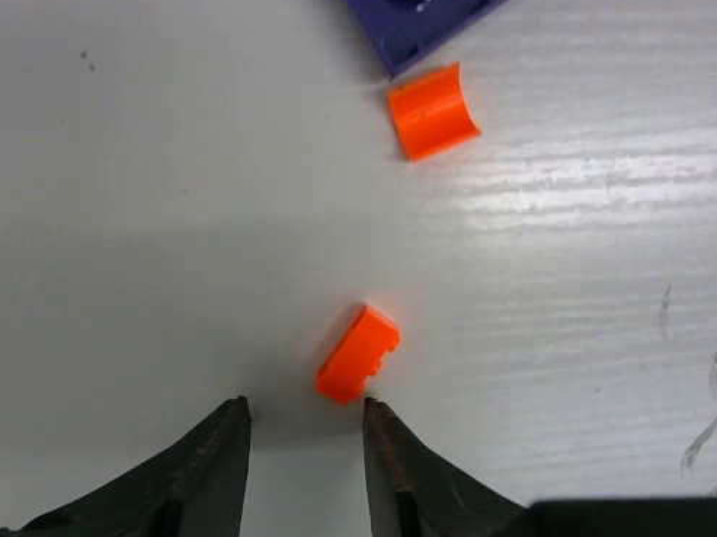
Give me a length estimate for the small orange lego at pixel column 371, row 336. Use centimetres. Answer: Approximately 2.5 centimeters
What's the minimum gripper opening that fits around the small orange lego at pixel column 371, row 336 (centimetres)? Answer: Approximately 1.3 centimeters
